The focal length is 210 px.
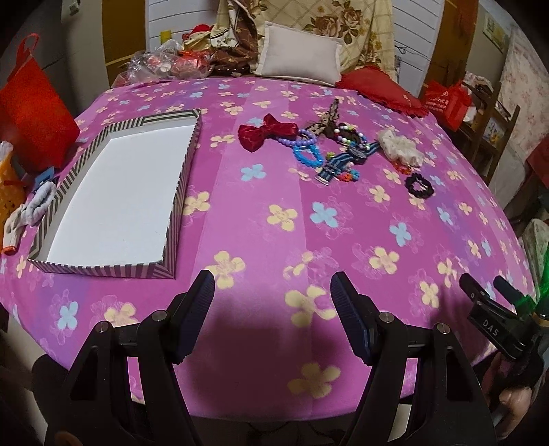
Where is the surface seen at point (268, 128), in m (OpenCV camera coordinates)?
(-0.005, -0.173, 0.353)

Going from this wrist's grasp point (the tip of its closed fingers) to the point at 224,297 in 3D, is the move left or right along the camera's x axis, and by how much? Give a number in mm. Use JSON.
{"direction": "left", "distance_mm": 44}

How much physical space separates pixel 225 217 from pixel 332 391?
218mm

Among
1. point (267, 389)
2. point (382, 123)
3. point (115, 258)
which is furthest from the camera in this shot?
point (382, 123)

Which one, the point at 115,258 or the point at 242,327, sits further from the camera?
the point at 115,258

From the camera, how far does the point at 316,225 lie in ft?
0.822

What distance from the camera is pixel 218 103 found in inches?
18.42

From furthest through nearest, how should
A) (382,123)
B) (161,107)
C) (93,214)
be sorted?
(382,123) → (161,107) → (93,214)

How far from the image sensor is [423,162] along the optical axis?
403 mm

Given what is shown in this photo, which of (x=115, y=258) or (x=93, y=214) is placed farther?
(x=93, y=214)

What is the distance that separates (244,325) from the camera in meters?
0.173

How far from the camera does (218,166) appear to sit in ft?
0.992

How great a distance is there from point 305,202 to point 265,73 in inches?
33.51

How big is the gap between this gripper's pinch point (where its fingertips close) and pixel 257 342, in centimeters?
7.8

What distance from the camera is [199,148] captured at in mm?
330

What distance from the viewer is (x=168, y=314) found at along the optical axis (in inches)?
2.88

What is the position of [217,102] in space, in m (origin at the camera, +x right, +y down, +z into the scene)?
(-0.141, -0.316, 0.470)

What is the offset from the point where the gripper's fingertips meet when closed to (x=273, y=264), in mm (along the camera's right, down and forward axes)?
(2, 7, 83)

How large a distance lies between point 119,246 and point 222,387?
7.45 inches

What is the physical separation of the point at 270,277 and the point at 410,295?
16.8 centimetres

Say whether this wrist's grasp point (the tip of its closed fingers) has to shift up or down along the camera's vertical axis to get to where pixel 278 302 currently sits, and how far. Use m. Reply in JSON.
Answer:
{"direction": "down", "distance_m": 0.039}

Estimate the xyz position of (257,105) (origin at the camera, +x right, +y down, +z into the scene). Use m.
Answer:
(-0.034, -0.293, 0.463)

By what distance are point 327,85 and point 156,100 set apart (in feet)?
2.446

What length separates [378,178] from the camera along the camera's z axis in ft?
1.077

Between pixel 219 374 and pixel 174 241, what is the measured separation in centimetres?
13.5

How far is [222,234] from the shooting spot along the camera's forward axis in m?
0.230

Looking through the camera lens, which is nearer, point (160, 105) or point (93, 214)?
point (93, 214)
